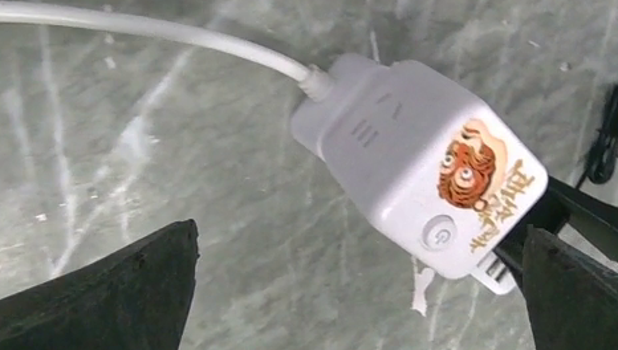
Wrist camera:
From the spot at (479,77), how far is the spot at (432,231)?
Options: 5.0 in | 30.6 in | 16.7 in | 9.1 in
5.0 in
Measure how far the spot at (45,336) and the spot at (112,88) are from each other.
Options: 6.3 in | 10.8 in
6.3 in
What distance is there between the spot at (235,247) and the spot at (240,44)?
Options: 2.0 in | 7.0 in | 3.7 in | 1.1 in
3.7 in
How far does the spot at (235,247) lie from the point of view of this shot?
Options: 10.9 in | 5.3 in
10.9 in
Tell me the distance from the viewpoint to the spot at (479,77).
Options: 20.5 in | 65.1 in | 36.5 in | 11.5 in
11.5 in
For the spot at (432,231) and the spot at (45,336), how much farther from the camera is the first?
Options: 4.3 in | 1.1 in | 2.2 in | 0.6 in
4.3 in
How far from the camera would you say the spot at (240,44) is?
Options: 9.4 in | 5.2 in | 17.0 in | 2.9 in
9.4 in
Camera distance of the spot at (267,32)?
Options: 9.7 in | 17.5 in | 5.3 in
9.7 in
